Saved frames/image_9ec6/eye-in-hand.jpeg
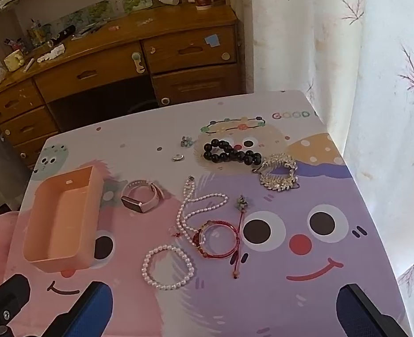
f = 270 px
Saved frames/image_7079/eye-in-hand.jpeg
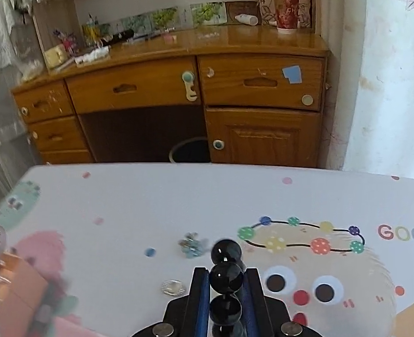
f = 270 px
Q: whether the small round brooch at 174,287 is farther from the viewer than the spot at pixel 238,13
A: Nope
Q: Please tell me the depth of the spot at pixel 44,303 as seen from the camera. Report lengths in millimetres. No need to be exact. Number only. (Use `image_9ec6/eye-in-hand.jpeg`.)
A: 351
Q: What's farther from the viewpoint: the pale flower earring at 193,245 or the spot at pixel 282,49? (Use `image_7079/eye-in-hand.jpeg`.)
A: spot at pixel 282,49
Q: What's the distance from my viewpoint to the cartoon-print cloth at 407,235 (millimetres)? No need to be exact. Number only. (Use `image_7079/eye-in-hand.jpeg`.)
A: 235
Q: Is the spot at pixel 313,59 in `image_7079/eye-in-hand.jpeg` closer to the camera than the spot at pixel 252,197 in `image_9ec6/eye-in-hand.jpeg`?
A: Nope
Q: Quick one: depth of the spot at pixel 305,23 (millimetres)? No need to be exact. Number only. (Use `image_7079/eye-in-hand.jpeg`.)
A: 895
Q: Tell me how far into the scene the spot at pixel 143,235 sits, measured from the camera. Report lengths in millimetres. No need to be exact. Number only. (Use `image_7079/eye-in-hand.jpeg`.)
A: 290
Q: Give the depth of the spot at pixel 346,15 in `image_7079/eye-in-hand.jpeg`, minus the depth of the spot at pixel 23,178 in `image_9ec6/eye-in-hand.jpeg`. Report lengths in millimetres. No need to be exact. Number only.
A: -917
